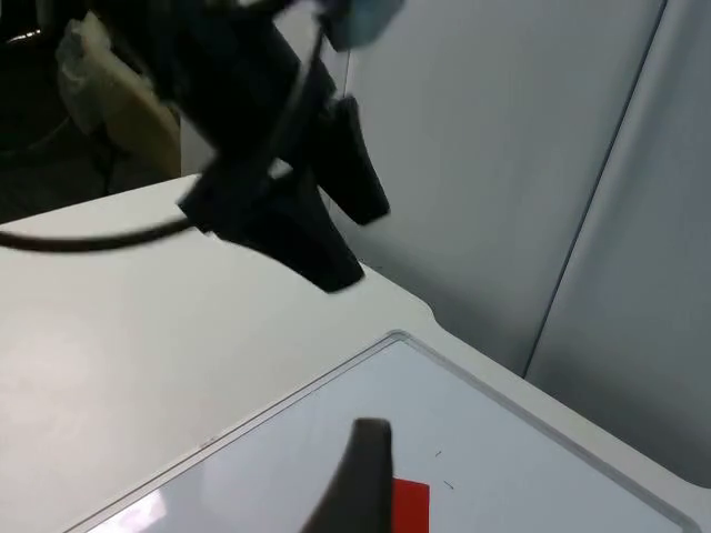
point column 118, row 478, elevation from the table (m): 0.000
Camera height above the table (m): 0.510
